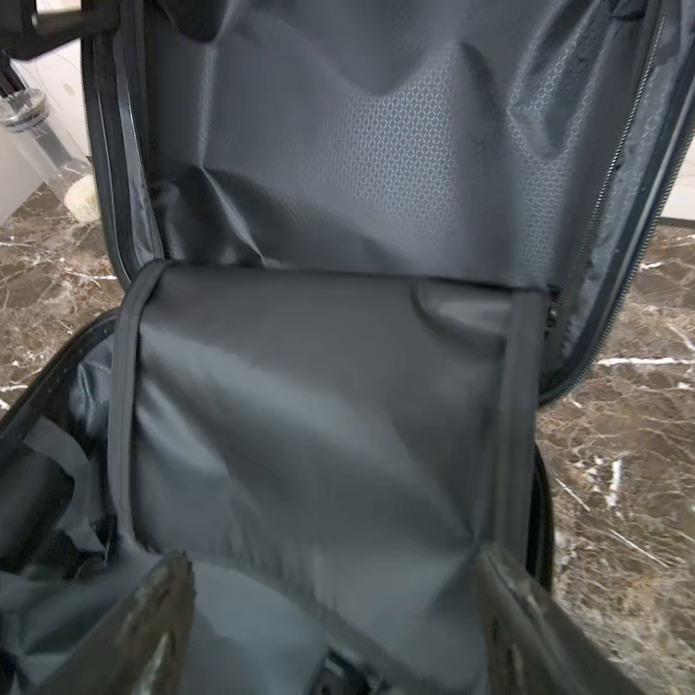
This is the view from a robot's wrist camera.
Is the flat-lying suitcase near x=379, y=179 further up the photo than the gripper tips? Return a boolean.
True.
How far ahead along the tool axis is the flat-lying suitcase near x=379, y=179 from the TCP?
17.3 centimeters more.
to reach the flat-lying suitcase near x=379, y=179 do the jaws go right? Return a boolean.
true
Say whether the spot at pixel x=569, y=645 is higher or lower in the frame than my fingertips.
In the frame, the spot at pixel x=569, y=645 appears lower than the fingertips.
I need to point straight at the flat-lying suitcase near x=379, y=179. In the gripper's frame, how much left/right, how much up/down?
You'd move 2.4 centimeters right and 6.7 centimeters up.
